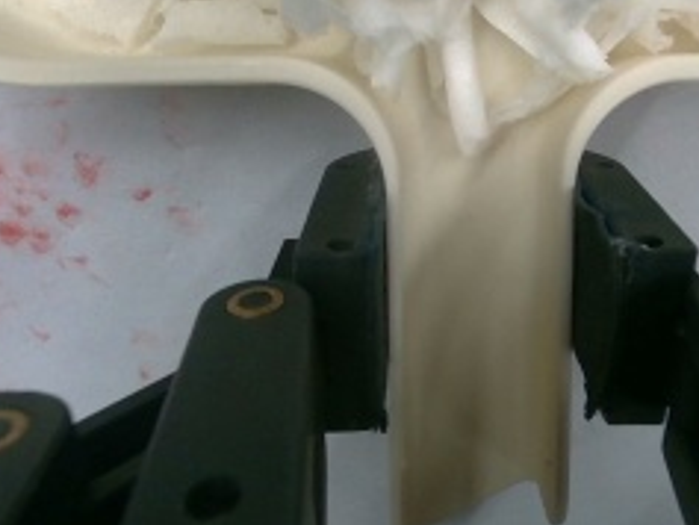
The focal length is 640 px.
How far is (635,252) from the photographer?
63mm

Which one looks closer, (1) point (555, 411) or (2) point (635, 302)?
(2) point (635, 302)

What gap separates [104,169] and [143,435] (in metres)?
0.060

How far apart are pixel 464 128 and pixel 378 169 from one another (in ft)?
0.049

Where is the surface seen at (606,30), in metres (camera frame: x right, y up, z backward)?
(0.035, 0.031, -0.082)

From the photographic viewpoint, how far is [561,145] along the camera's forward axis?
8.1cm

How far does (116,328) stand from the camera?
0.119 meters

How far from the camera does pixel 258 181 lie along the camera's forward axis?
10.8 cm

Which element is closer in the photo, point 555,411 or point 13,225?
point 555,411

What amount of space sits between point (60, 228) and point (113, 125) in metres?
0.020

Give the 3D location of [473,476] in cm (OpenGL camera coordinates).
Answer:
(2.0, -3.5, -10.4)

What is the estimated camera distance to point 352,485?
124 mm

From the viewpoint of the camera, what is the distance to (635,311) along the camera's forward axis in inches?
2.58

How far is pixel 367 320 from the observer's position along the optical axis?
0.067 metres

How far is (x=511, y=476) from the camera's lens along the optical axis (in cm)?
10.3

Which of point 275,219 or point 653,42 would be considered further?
point 275,219

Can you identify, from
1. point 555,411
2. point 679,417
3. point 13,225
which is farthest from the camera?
point 13,225

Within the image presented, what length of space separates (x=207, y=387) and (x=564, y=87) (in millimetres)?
61

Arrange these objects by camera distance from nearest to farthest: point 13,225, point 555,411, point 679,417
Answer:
point 679,417, point 555,411, point 13,225

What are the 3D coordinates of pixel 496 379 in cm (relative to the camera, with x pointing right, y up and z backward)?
(2.3, -1.8, -9.7)

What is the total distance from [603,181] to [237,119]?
59mm

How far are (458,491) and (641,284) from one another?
55mm

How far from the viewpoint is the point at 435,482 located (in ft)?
0.340
